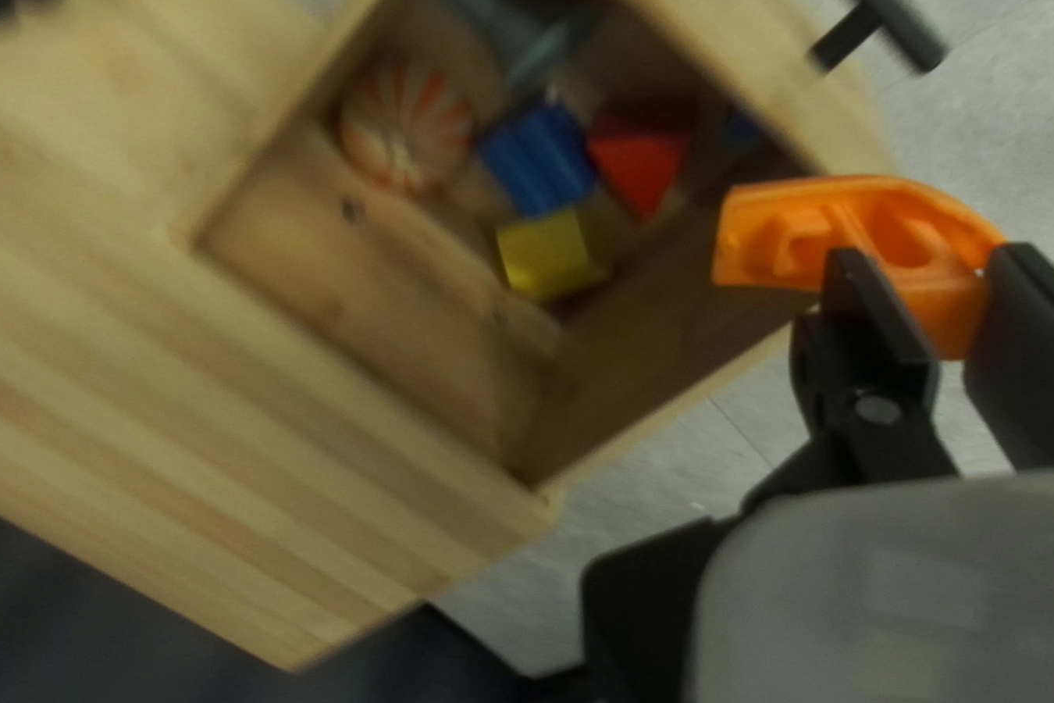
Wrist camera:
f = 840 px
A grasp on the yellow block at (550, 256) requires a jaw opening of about 4.0 centimeters.
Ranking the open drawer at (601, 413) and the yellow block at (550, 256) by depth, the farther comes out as the yellow block.
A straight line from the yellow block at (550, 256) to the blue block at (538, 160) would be 4.7 centimeters long.
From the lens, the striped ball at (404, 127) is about 34.4 centimeters away.
